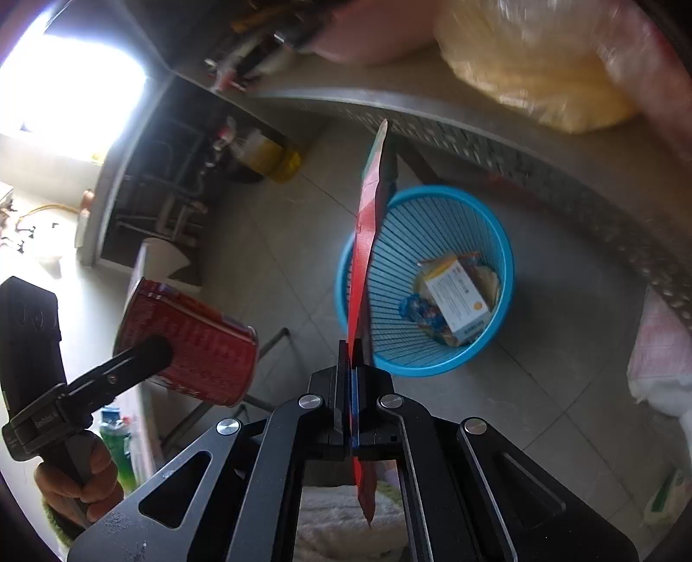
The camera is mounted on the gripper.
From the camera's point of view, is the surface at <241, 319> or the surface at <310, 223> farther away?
That's the surface at <241, 319>.
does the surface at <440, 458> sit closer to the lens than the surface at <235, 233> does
Yes.
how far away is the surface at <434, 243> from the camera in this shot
The camera is 0.448 metres from the surface at <434, 243>.
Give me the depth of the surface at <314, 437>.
Depth: 0.069 metres.
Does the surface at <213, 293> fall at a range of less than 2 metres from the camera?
Yes.
